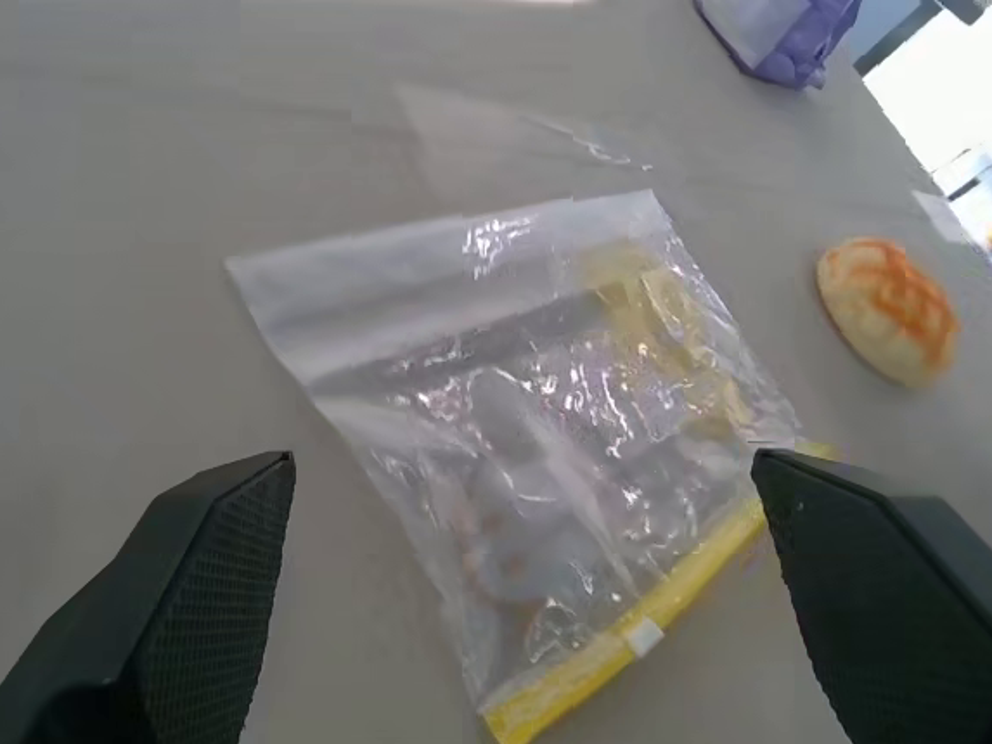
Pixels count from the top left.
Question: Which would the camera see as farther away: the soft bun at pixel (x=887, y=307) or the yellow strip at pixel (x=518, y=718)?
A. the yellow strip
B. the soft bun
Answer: B

